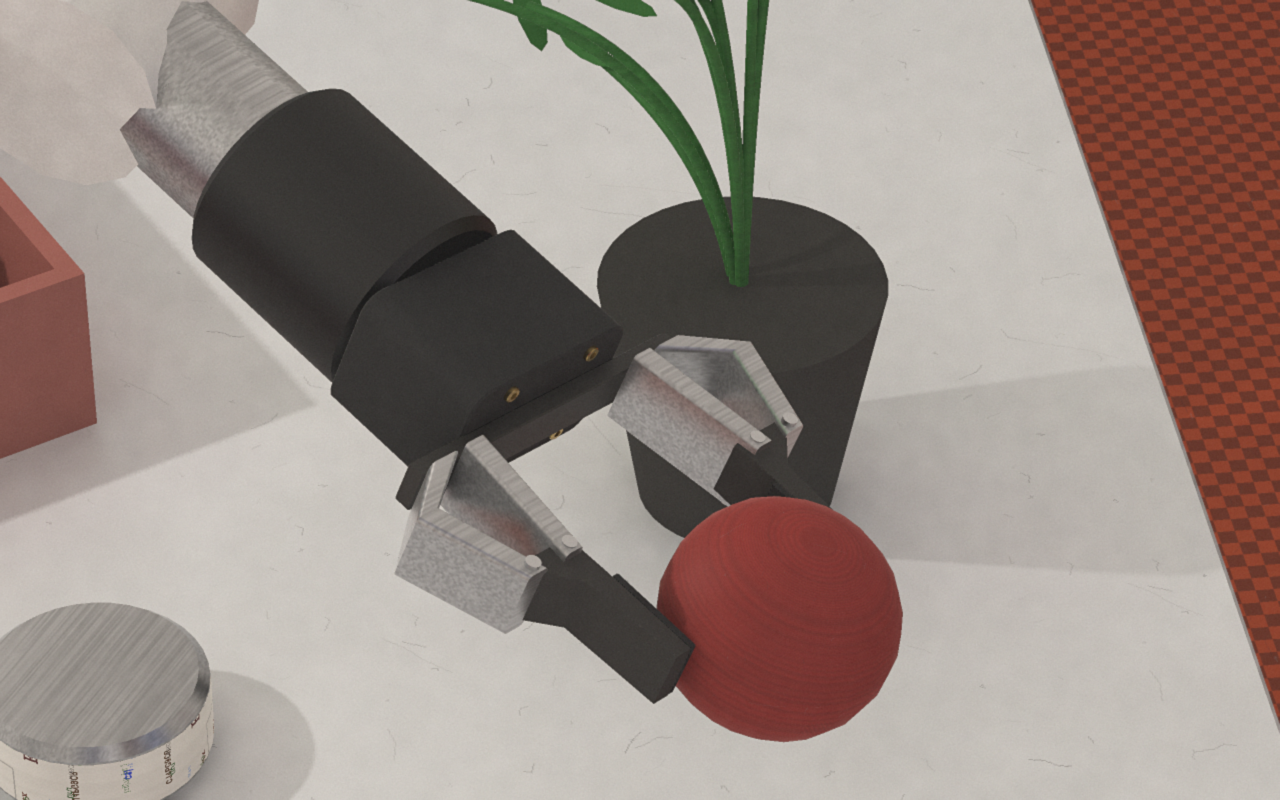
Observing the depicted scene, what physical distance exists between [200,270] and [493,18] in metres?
0.221

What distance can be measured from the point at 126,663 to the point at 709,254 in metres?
0.274

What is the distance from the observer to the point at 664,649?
118.8 centimetres

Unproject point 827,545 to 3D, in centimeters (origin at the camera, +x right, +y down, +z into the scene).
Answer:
(5.0, 3.9, 119.7)

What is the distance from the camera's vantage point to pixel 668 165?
6.252 feet

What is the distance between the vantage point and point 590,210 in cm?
188.0

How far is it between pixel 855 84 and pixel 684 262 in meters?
0.290

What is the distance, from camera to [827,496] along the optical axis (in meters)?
1.719

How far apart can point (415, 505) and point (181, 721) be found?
1.313 ft

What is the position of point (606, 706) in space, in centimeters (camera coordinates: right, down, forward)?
(-1.2, 11.3, 164.2)

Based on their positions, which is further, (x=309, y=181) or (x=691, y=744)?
(x=691, y=744)

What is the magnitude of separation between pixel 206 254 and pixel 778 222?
471mm

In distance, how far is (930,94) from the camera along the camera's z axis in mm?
1949

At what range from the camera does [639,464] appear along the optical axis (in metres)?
1.710

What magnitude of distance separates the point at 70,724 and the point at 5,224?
0.847 feet

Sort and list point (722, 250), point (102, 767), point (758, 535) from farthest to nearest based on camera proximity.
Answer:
point (722, 250) > point (102, 767) > point (758, 535)

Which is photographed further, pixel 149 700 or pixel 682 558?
pixel 149 700

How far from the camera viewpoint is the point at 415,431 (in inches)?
48.71

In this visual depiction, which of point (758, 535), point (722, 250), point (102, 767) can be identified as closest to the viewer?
point (758, 535)

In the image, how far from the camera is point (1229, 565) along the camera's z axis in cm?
275.5

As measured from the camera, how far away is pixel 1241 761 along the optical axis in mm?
1624

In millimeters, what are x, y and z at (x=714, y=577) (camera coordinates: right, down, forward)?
(20, 48, 1192)
